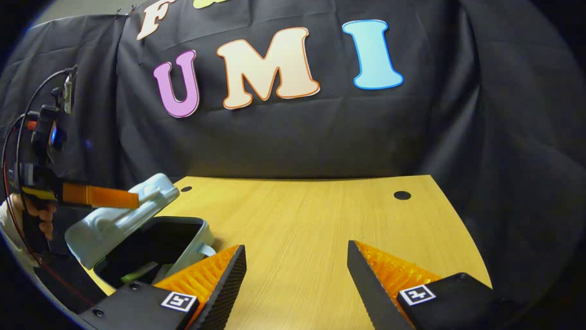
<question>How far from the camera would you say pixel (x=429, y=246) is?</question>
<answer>about 35.8cm</answer>
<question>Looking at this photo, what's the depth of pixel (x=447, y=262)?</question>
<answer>about 29.5cm</answer>
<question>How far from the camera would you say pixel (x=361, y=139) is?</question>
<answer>about 67.2cm</answer>
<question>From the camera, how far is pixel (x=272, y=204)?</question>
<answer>about 63.6cm</answer>
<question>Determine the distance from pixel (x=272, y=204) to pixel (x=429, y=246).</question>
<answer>about 47.1cm</answer>
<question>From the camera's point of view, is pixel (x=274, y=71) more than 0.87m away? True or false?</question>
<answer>false</answer>
